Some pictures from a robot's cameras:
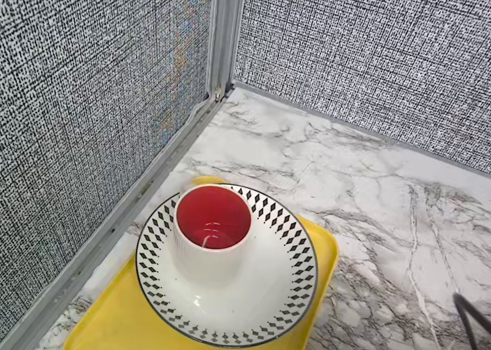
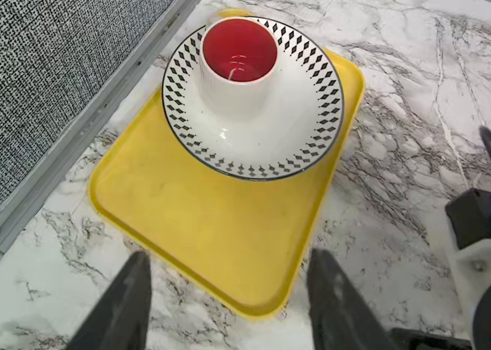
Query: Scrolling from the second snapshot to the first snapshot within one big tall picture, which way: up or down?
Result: up
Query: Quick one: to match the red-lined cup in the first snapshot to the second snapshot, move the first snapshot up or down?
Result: up
